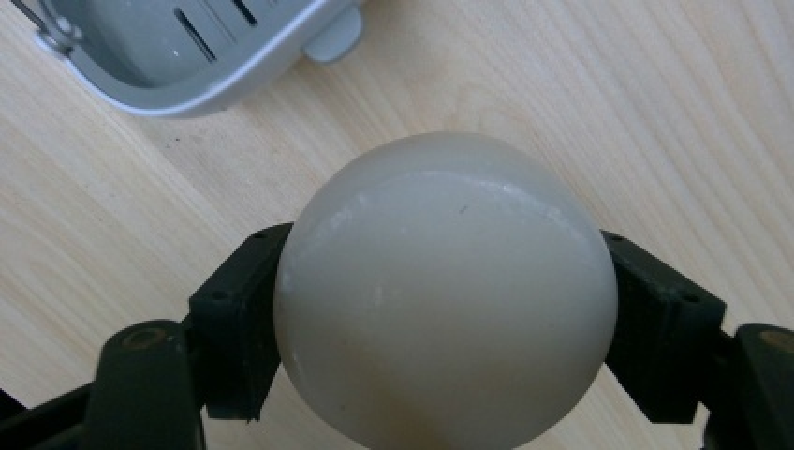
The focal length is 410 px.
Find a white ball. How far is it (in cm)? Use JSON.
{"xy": [444, 312], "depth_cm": 7.2}
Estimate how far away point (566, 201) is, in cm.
7.0
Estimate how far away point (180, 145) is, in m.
0.168
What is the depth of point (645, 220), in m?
0.180
